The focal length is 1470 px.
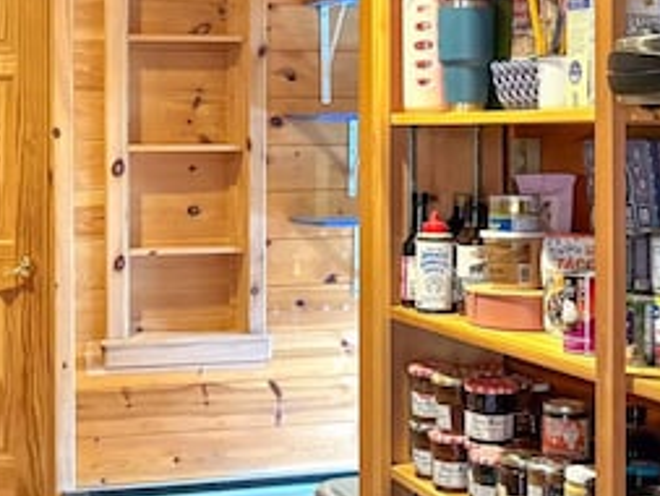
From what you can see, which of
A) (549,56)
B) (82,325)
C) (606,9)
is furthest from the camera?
(82,325)

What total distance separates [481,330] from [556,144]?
424mm

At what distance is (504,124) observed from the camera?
2.36 m

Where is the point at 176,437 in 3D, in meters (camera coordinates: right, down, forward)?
(-0.54, 0.67, 5.28)

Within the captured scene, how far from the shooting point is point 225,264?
5.45m

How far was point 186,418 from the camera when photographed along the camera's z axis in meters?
5.28

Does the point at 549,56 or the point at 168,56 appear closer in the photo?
the point at 549,56

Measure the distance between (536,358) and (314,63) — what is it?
346 centimetres

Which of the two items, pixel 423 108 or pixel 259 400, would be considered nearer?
pixel 423 108

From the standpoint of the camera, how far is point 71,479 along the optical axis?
519cm

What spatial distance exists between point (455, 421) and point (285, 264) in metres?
3.02

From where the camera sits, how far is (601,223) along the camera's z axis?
1.87 meters

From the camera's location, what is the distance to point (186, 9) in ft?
17.6

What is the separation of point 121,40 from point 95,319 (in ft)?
3.26

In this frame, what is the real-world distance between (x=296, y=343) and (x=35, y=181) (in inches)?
43.8

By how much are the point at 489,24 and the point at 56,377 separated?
3133 millimetres

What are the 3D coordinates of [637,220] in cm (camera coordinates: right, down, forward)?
(43, -4, 205)

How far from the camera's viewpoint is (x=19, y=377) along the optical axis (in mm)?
5309

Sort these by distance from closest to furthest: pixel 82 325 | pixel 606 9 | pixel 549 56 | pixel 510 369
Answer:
pixel 606 9, pixel 549 56, pixel 510 369, pixel 82 325

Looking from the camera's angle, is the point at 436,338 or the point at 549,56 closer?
the point at 549,56

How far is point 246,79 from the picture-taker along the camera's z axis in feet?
17.4

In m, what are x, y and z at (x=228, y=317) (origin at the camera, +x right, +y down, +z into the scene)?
(-0.37, 0.25, 5.45)

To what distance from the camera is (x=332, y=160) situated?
216 inches
